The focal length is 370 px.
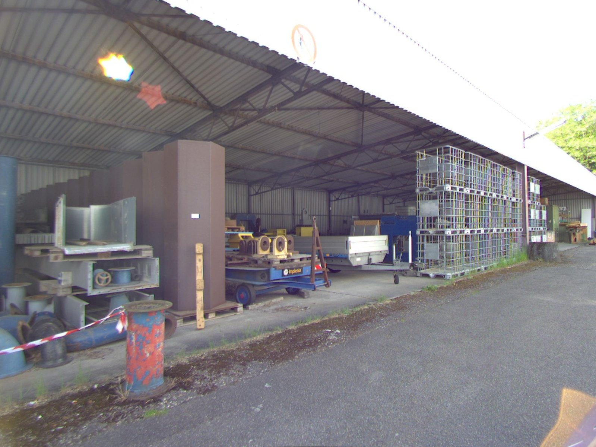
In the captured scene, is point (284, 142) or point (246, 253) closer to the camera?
point (246, 253)

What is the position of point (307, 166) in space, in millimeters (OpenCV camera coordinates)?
(500, -2857, 19221)

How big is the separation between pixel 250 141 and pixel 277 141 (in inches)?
45.2

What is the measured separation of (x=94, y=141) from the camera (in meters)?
13.8

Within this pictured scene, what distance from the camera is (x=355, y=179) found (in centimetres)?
2549

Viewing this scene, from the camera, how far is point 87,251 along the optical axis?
458 centimetres

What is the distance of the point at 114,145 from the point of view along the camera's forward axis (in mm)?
14422

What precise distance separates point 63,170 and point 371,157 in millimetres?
14296

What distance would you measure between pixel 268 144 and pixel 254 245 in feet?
29.8

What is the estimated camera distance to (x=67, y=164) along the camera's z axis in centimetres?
1608

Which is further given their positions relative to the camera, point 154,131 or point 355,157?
point 355,157

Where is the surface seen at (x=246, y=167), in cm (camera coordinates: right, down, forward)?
(-262, -279, 1903)

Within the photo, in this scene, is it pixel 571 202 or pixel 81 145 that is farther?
pixel 571 202

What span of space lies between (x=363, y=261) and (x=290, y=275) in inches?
124

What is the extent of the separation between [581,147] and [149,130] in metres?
48.0

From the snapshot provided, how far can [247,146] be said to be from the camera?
51.6 feet

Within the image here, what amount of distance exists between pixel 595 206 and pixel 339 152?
30.9m

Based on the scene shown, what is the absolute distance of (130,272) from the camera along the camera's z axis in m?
5.87

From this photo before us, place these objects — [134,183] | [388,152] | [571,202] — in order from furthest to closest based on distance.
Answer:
[571,202] > [388,152] > [134,183]

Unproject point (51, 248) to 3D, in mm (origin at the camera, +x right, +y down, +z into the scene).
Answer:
(-3068, 301, 4737)

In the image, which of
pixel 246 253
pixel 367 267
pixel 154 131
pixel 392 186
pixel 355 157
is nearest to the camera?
pixel 246 253

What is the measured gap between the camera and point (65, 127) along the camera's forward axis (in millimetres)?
12337

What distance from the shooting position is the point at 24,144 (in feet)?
44.9
